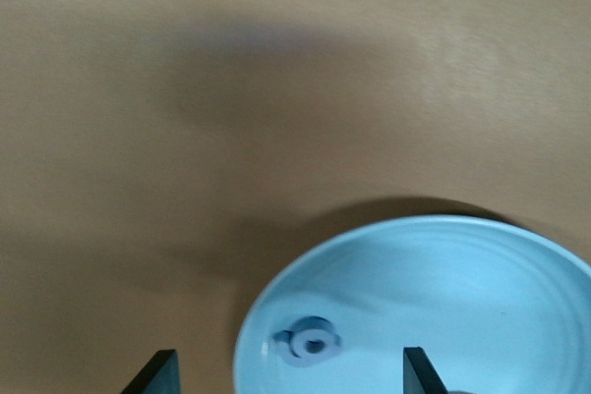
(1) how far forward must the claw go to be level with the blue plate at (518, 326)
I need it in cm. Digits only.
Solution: 3.2
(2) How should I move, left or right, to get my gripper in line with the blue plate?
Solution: right
